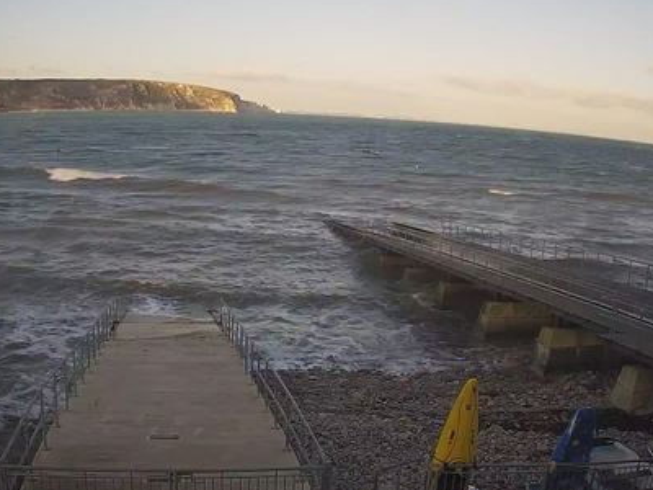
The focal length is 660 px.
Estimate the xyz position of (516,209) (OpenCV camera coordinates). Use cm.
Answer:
(1689, -310, 5961)

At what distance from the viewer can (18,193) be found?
56126 mm

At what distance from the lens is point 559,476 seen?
8.07 m

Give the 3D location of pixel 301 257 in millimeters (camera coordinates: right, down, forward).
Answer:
(-1394, 676, 35843)

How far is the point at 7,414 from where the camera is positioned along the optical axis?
15713 mm

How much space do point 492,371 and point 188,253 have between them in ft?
66.2

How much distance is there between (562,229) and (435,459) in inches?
1779

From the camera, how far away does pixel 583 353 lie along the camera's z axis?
19705 mm

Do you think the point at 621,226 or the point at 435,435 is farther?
the point at 621,226

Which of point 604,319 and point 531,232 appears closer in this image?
point 604,319

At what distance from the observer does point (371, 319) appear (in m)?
25.8

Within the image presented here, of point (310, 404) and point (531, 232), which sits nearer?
point (310, 404)

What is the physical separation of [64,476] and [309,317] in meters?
18.1

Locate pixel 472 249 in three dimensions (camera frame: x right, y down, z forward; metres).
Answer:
(6.72, 0.20, 30.73)

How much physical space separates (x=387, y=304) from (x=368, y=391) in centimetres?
1019

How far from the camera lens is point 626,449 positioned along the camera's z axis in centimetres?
1175

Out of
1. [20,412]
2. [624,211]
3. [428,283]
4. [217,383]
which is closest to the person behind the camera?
[217,383]

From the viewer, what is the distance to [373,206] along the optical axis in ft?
188

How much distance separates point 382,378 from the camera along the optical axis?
19.0 meters

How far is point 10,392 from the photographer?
1696cm

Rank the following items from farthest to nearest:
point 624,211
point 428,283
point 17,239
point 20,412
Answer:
point 624,211
point 17,239
point 428,283
point 20,412

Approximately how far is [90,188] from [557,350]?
5062 cm

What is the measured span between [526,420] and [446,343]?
6931mm
